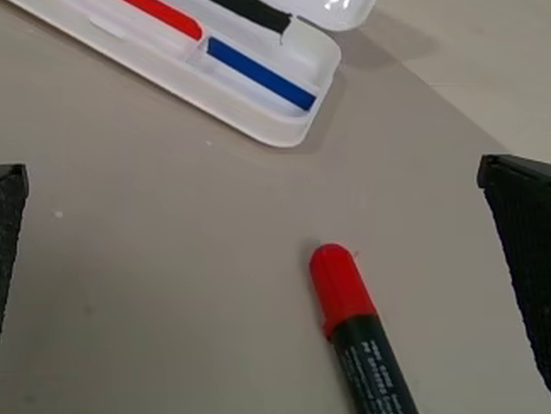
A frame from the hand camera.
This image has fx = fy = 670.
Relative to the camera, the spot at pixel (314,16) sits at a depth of 319 mm.
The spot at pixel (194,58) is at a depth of 290 mm.
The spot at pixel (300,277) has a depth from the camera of 251 mm.
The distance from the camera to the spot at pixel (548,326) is 89 mm.
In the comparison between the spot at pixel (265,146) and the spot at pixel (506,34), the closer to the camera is the spot at pixel (265,146).
